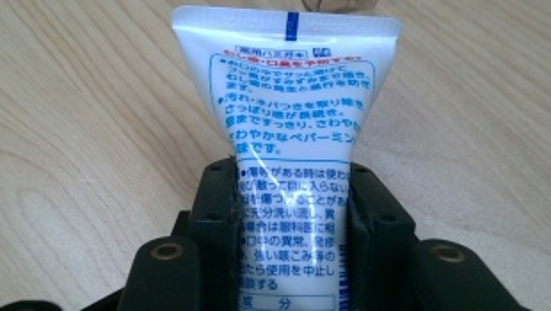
camera proximity pixel (256,4) vs pixel (297,36): pixel (297,36)
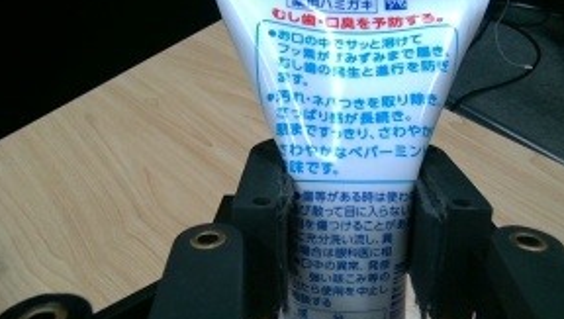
camera proximity pixel (218,134) vs the white toothpaste tube at (355,91): the white toothpaste tube at (355,91)
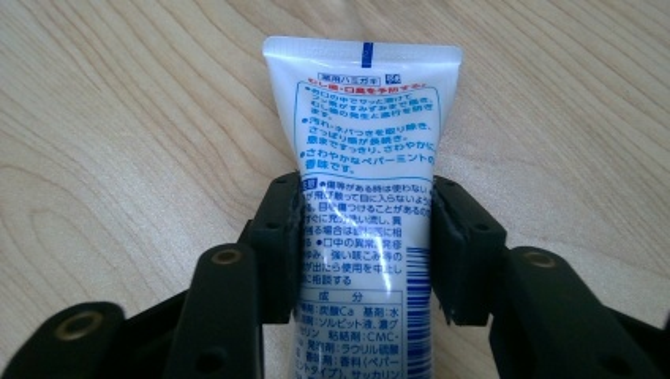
camera proximity pixel (229,174) vs the white toothpaste tube at (367,125): the white toothpaste tube at (367,125)
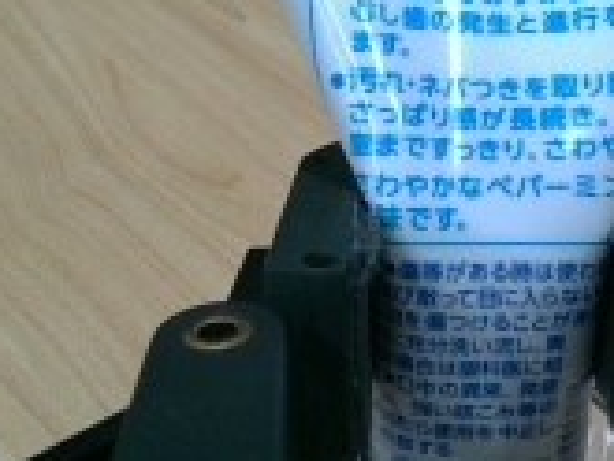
camera proximity pixel (158,314) vs the tube at (489,105): the tube at (489,105)
